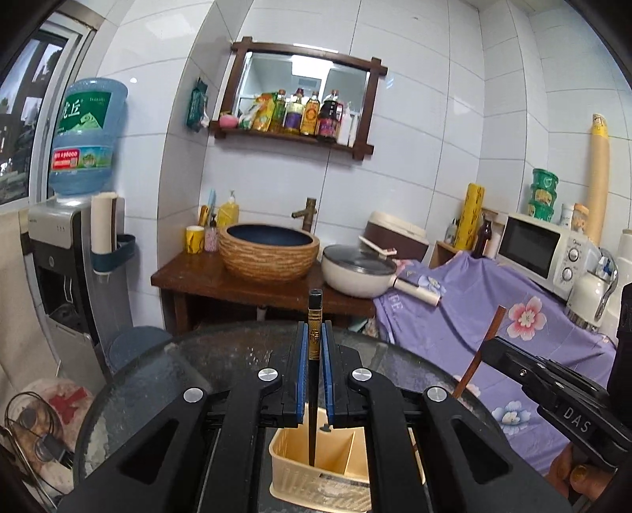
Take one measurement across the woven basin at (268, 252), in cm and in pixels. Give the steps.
Physical span: about 34.5 cm
Edge pixels: (218, 246), (314, 261)
Span in pixels = sqrt((314 - 218)^2 + (261 - 246)^2) = 97 px
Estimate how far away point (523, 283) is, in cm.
67.9
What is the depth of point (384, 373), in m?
0.497
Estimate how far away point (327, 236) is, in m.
1.196
